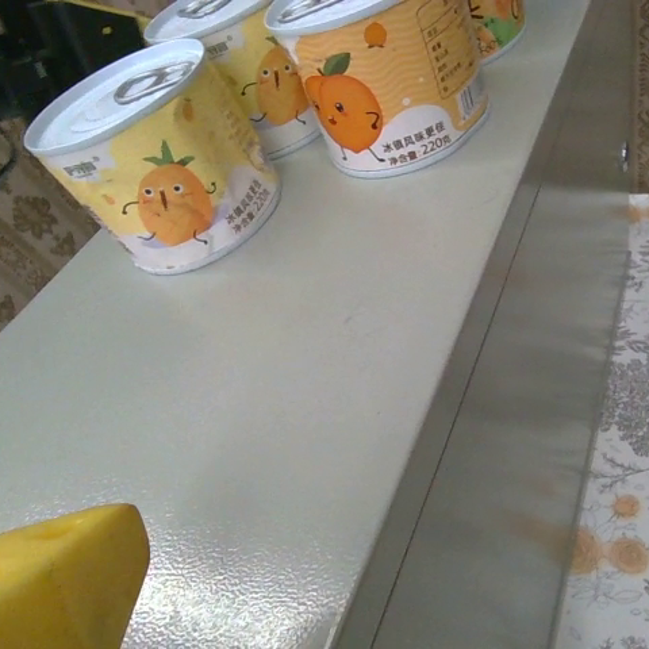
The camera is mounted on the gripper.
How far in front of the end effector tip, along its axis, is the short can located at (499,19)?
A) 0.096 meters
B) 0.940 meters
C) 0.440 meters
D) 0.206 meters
D
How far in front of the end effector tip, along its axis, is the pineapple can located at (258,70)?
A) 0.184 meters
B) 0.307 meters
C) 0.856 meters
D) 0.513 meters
A
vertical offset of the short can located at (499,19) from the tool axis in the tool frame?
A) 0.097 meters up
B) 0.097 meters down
A
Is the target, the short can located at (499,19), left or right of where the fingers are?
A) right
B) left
A
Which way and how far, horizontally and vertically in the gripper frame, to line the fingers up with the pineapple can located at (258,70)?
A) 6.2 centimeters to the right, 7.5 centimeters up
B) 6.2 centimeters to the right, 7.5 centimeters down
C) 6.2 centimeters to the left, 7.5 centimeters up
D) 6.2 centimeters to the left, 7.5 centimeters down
C
